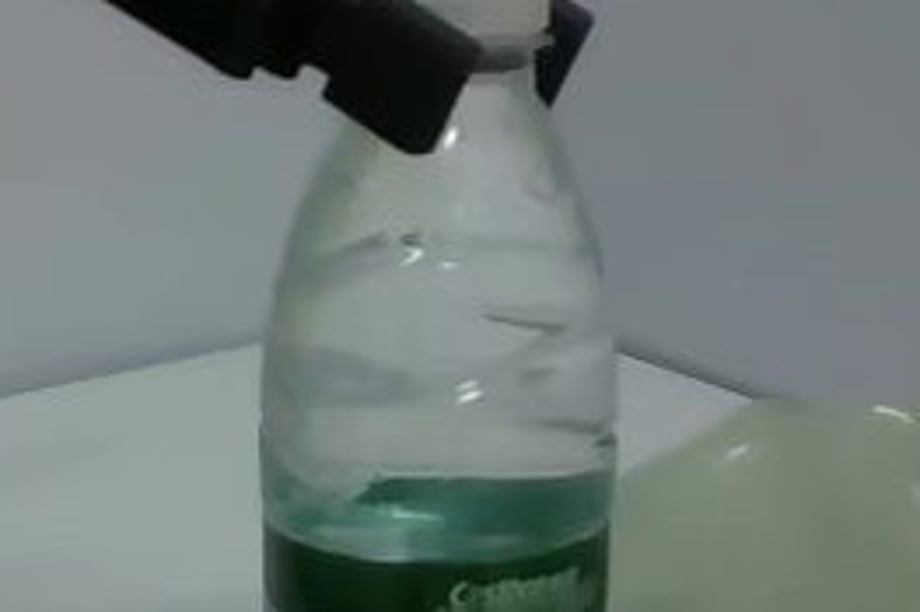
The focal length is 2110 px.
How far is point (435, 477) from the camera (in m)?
0.35
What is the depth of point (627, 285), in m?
0.82
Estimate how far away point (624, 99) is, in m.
0.79
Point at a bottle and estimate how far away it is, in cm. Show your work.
Location: (442, 361)
Edge pixels: (264, 466), (613, 466)
Size in the image = 613 - 264 = 349 px
True size: about 5.9 cm
Depth = focal length * true size / size in the image = 2110 * 5.9 / 349 = 35.7 cm
